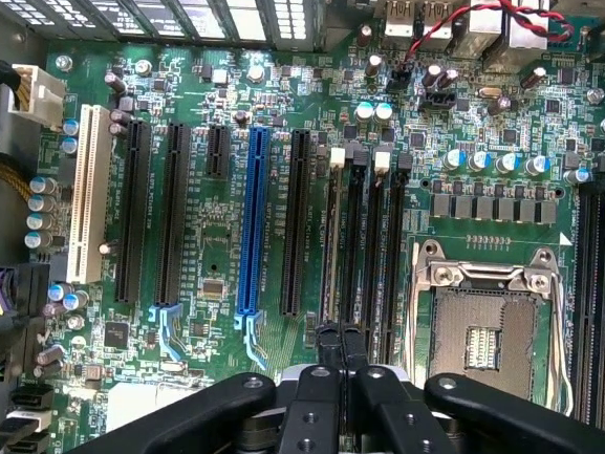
Please determine how far apart pixel column 68, row 63 and pixel column 29, row 368 are.
1: 0.9 in
2: 6.1 in
3: 3.2 in
4: 1.7 in
2
How far back from the lens is pixel column 400, row 16?
1: 46.8 in
2: 13.8 in
3: 25.4 in
4: 7.5 in
4
Distance, pixel column 521, row 2 to pixel column 400, row 16?
1: 2.0 in
2: 0.6 in
3: 1.4 in
4: 0.9 in
1
Need the closer of pixel column 521, row 2 and pixel column 23, row 395 to the camera.
1: pixel column 23, row 395
2: pixel column 521, row 2
2
How far off is pixel column 29, row 368 from whoever took this picture?
1: 4.0 in
2: 31.4 in
3: 15.8 in
4: 7.9 in
4
Estimate how far from the lens pixel column 68, row 63 is.
1: 1.8 in
2: 8.3 in
3: 3.0 in
4: 5.0 in
2
From where this photo was taken, how far away is pixel column 347, row 274?
1: 7.9 in
2: 27.1 in
3: 14.7 in
1
Tell me if pixel column 367, row 299 is beyond 10 in from the camera.
1: No
2: Yes
1
